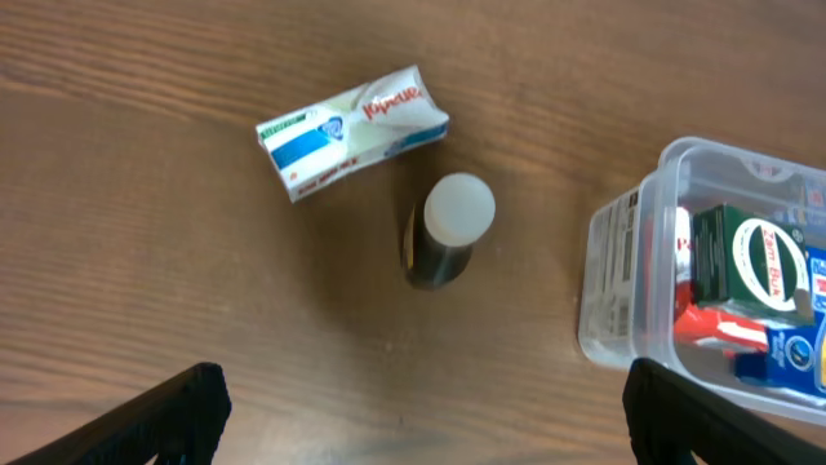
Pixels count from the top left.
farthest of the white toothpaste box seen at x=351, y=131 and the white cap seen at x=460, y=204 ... white toothpaste box
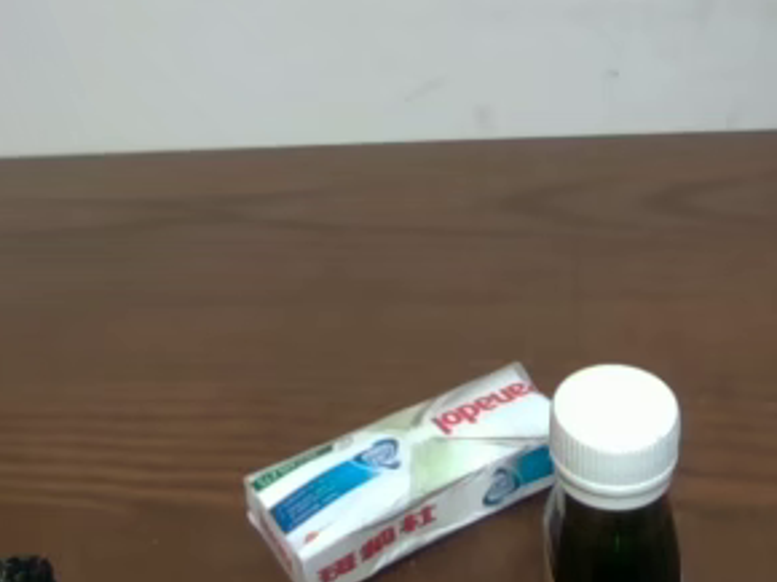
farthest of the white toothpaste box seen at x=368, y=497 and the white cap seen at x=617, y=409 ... white toothpaste box
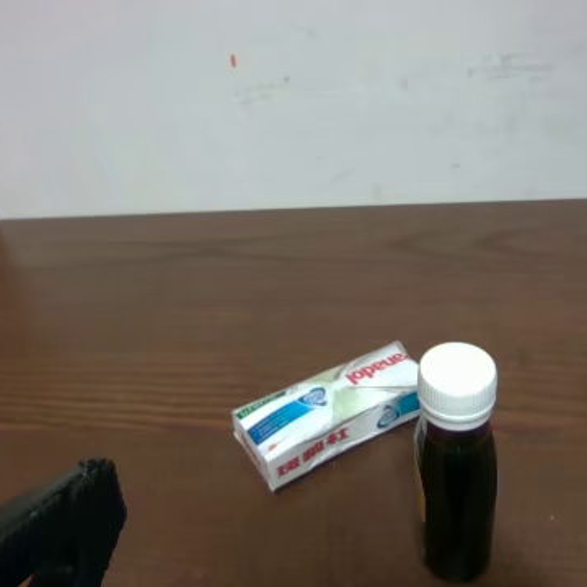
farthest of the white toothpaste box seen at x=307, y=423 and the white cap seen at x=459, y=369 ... white toothpaste box
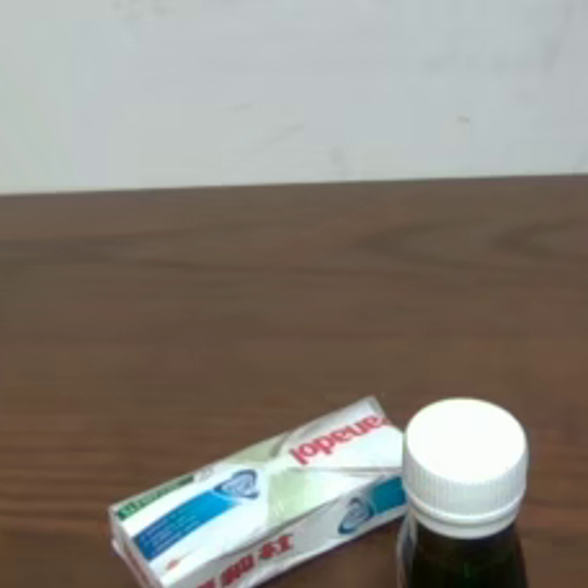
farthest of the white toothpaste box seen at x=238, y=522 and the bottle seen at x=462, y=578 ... white toothpaste box
